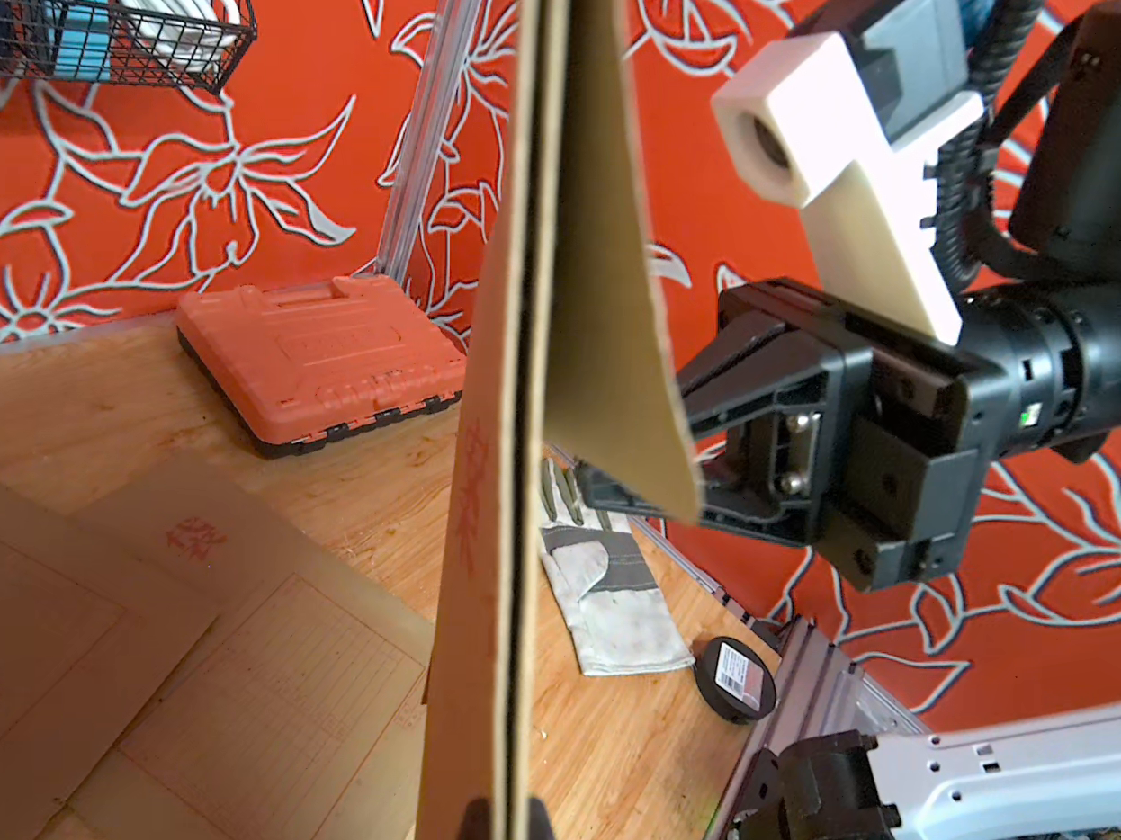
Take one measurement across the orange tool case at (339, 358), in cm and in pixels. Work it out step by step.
Actual size ~ 27.4 cm
Opposite edges: (211, 379), (451, 340)
Size in pixels = sqrt((451 - 211)**2 + (379 - 340)**2) = 243 px
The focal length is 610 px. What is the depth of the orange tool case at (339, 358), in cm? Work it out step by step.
Distance = focal length * actual size / size in pixels = 610 * 27.4 / 243 = 68.8 cm
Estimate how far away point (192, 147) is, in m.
0.598
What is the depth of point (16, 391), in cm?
52.4
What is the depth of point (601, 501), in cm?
19.9
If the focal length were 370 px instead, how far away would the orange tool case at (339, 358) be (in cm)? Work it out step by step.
Distance = focal length * actual size / size in pixels = 370 * 27.4 / 243 = 41.7 cm
